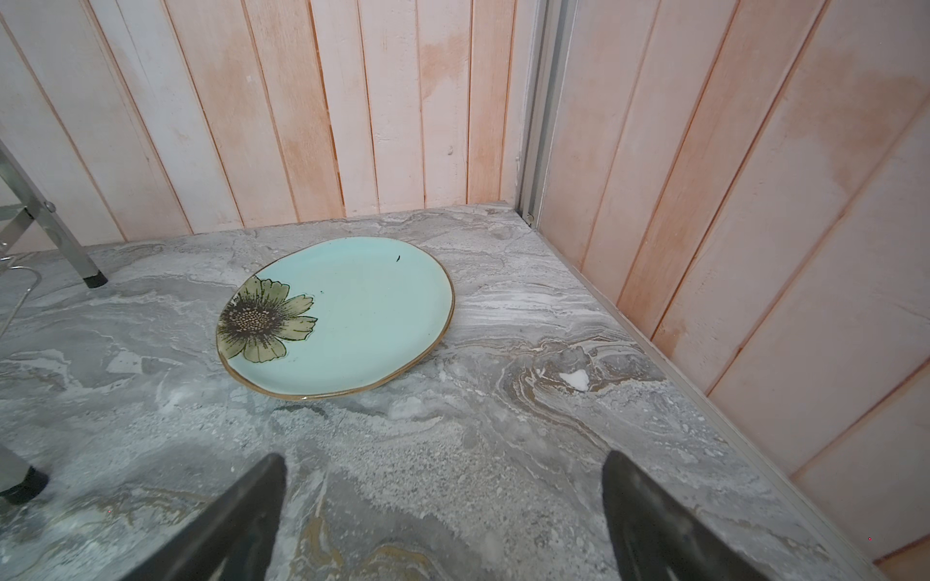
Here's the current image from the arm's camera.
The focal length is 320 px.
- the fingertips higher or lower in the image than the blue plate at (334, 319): lower
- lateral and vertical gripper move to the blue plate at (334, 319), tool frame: 11 centimetres to the left and 7 centimetres down
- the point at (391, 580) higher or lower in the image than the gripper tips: lower
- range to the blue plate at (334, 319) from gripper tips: 23 centimetres
